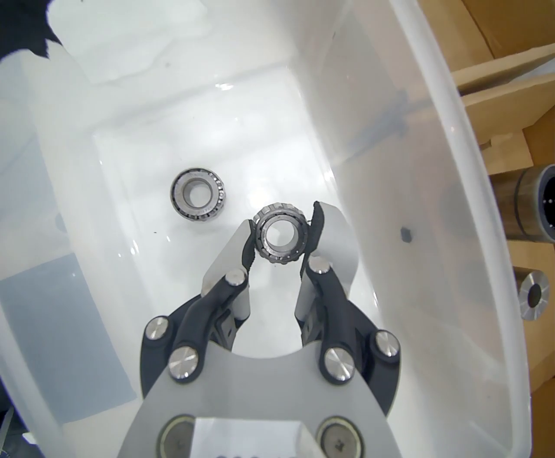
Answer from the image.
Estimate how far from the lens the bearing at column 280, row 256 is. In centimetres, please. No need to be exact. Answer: I'd estimate 12 cm.
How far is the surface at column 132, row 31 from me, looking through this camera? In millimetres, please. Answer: Maybe 100 mm.
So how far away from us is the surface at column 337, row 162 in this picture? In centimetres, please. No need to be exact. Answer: Somewhere near 16 cm.
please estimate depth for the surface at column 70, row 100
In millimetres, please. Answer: Close to 124 mm.
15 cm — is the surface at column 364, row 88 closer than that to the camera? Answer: yes
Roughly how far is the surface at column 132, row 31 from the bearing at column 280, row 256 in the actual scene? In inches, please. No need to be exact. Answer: Just about 6 in.
